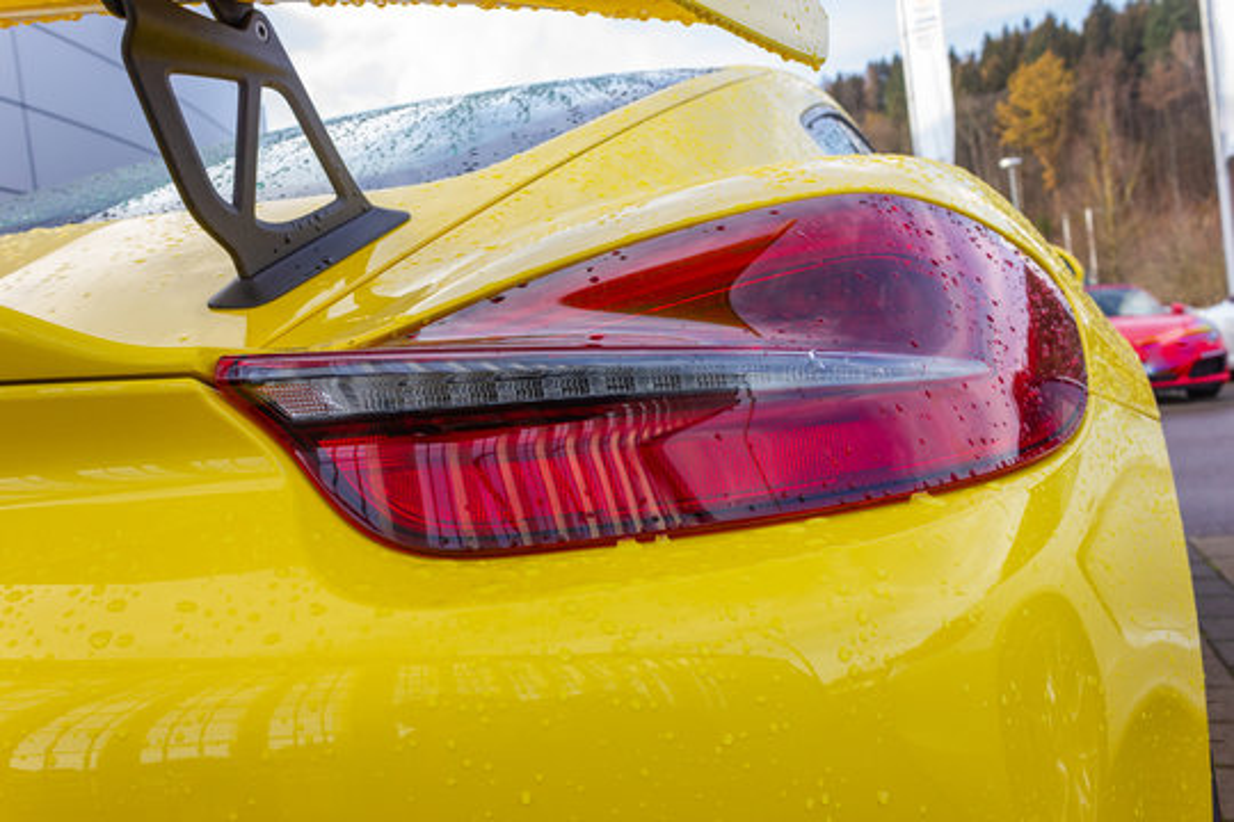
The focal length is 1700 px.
The distance between the lens and the taillight lens at (691, 382) is 36.9in.
The segment joining the taillight lens at (691, 382) and the led light strip at (570, 380) has a length of 2.6in.
The span of the led light strip at (570, 380) along its longest direction is 15.7in.
